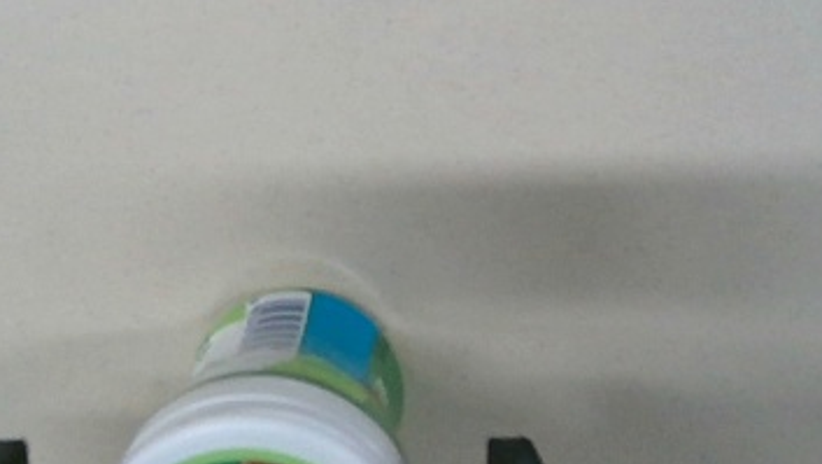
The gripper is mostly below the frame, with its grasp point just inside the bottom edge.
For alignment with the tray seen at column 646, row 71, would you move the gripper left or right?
right
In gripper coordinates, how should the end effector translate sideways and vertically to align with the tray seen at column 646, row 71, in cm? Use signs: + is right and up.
(8.6, 6.4)
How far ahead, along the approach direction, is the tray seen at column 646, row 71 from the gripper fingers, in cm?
6.3
